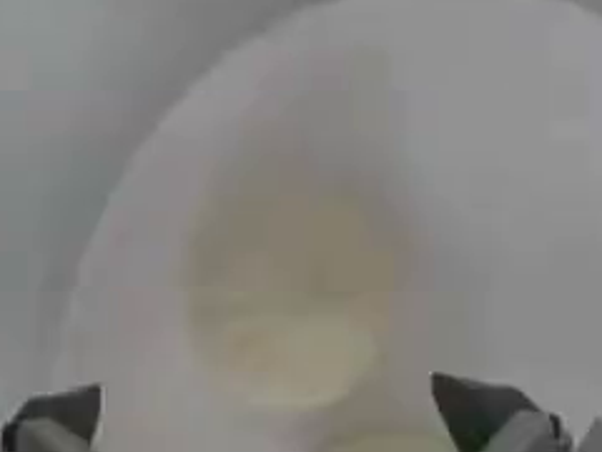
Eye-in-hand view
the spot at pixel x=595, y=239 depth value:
35 cm
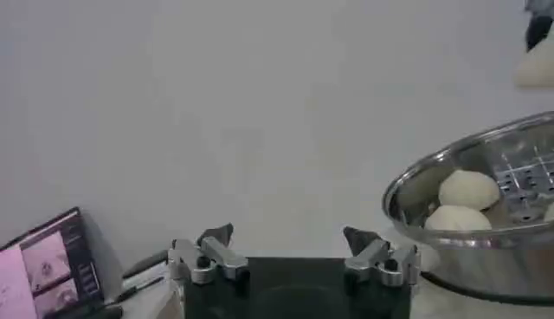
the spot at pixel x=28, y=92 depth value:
70 cm
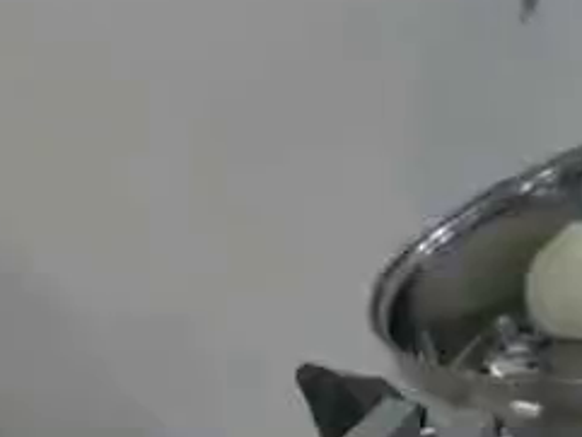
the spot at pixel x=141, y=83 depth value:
66 cm
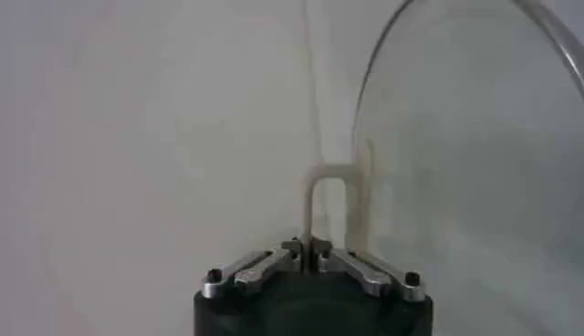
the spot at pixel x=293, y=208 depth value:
59 cm
